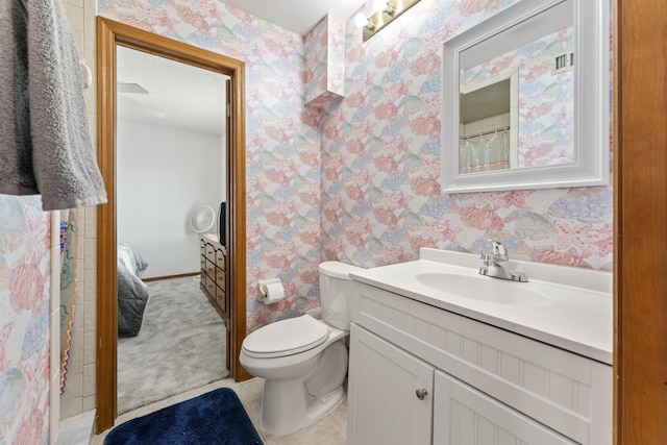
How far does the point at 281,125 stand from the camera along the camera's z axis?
1.90 m

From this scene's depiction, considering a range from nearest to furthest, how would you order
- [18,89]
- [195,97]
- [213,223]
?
[18,89] → [195,97] → [213,223]

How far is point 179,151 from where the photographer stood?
4.30 meters

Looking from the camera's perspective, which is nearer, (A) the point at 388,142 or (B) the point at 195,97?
(A) the point at 388,142

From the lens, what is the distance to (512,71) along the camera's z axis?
1.09 m

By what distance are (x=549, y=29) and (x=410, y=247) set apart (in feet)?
3.32

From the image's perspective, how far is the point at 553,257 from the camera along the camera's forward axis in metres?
0.97

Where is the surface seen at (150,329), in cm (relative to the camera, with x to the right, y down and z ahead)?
(-162, 95, 244)

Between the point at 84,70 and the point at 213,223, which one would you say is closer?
the point at 84,70

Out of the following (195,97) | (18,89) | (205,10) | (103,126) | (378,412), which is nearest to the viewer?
(18,89)

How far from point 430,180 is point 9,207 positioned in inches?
54.9

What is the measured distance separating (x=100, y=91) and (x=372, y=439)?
195cm

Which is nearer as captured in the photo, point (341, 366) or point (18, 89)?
point (18, 89)

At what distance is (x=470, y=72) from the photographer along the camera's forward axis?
1197mm

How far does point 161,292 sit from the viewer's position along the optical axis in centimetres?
357

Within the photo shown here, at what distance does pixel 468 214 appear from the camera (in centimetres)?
120

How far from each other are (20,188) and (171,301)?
3312 millimetres

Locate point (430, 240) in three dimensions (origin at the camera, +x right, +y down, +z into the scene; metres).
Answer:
(0.48, 0.09, 1.35)

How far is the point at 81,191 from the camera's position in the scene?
0.42 meters

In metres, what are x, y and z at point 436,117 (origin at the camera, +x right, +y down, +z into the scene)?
(0.49, -0.50, 1.31)

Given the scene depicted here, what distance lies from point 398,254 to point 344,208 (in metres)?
0.52

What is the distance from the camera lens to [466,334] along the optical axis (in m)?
0.73

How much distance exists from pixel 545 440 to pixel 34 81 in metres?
1.12
